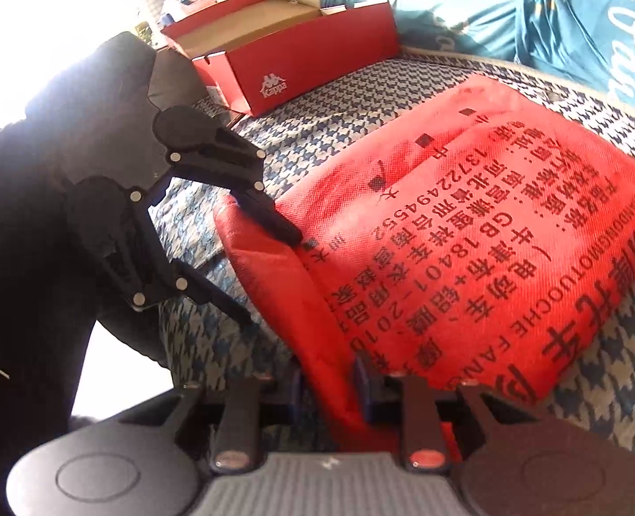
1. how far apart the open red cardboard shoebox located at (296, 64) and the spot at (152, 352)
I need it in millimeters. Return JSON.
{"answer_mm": 488}
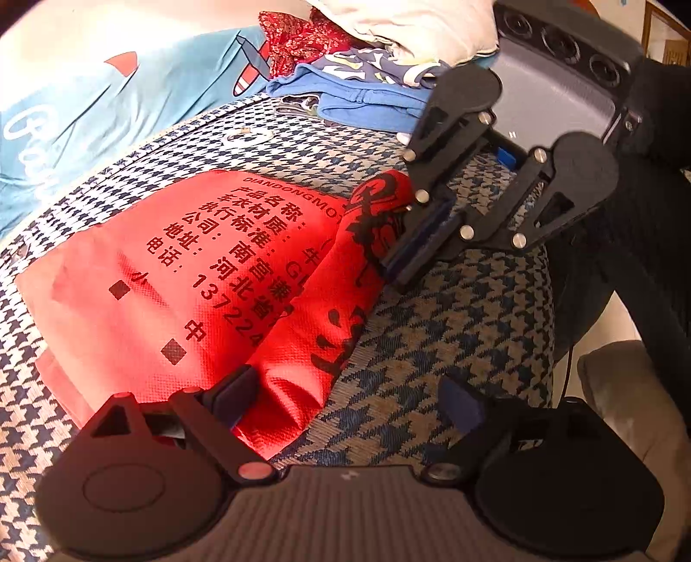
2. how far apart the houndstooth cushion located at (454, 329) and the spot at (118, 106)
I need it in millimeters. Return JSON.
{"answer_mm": 486}
